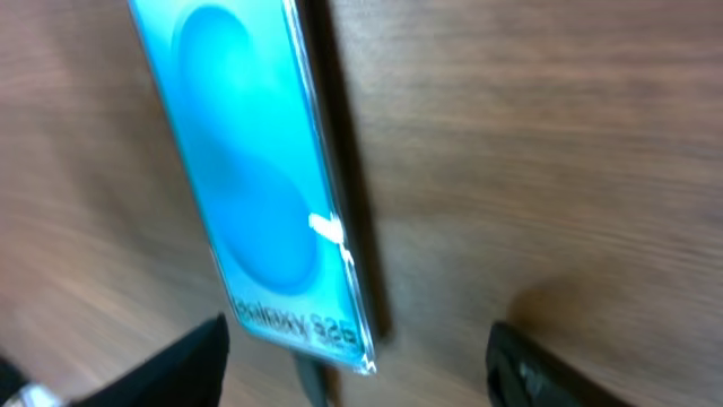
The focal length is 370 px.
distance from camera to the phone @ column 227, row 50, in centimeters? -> Estimated at 10.3 cm.
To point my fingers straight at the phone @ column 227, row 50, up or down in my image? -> Camera frame says up.
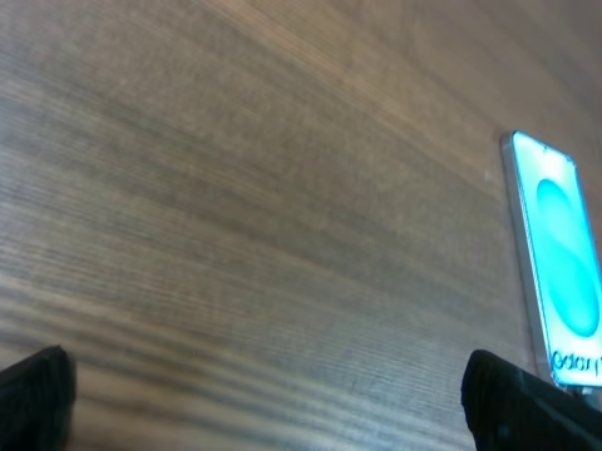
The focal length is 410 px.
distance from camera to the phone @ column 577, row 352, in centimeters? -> Estimated at 21.0 cm.
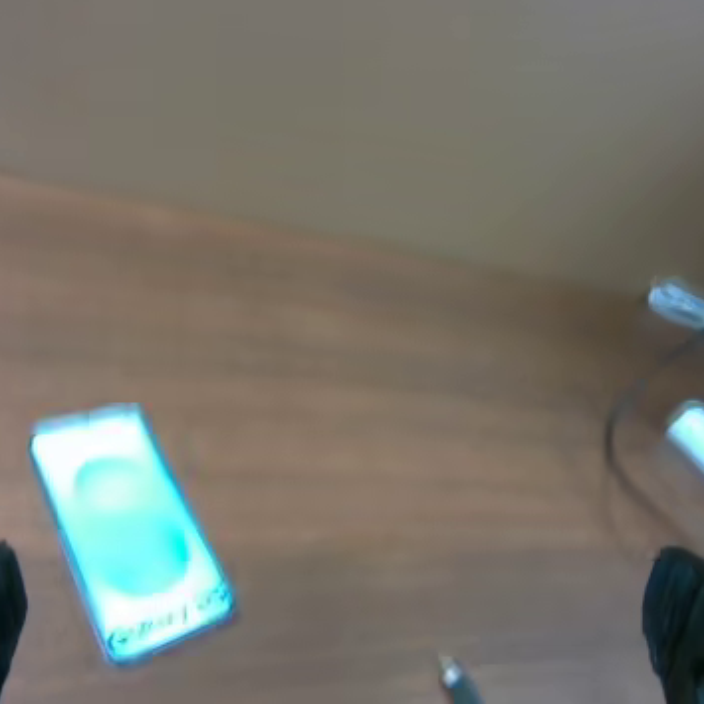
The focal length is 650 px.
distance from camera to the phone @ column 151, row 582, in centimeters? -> Estimated at 33.5 cm.
